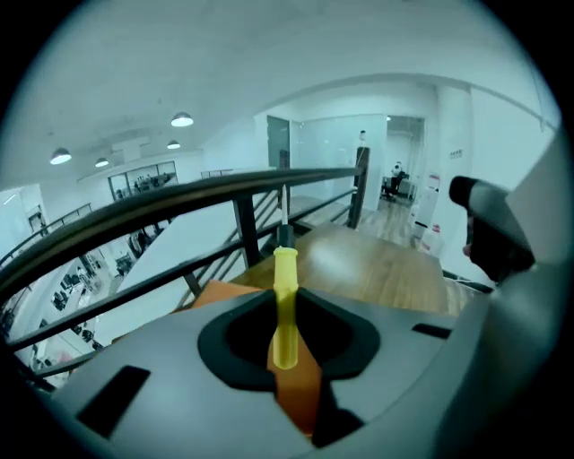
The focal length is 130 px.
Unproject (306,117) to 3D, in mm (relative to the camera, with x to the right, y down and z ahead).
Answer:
(538, -2931, 3101)

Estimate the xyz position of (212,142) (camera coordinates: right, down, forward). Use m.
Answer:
(-2.560, -2.837, 3.896)

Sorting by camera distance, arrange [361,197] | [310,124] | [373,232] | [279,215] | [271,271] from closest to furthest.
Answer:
[271,271] < [361,197] < [373,232] < [279,215] < [310,124]

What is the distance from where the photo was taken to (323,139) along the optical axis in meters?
3.15

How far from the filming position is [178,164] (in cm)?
436.7

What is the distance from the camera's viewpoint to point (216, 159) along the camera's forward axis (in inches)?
159.60

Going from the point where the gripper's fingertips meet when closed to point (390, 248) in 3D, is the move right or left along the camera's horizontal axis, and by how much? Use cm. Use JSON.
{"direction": "right", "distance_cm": 40.9}

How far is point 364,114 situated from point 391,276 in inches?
141.23

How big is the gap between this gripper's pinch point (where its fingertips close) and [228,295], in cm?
19.2

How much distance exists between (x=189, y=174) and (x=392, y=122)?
7.96 m

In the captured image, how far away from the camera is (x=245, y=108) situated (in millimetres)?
2151

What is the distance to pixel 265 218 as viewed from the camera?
230.5cm

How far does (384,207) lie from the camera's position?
122.67 inches

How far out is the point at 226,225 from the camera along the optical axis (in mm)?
1611

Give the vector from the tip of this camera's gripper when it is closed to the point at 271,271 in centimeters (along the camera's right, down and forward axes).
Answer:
(-5.2, 8.1, 27.1)

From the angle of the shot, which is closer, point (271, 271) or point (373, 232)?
point (271, 271)

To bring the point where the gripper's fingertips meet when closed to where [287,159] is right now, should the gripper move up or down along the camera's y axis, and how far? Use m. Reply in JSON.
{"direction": "up", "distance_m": 1.176}

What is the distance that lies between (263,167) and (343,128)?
2.19 metres

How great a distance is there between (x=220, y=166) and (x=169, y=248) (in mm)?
3772

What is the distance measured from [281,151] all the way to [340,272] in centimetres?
220.8

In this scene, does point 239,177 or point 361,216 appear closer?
point 239,177

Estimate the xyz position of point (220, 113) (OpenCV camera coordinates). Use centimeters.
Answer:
(-167.9, -283.8, 264.0)

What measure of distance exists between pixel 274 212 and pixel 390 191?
4117 mm

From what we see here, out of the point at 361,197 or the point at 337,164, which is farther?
the point at 337,164

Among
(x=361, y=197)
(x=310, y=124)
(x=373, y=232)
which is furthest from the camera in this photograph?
(x=310, y=124)

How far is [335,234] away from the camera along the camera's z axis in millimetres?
576

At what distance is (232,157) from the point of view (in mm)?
3448
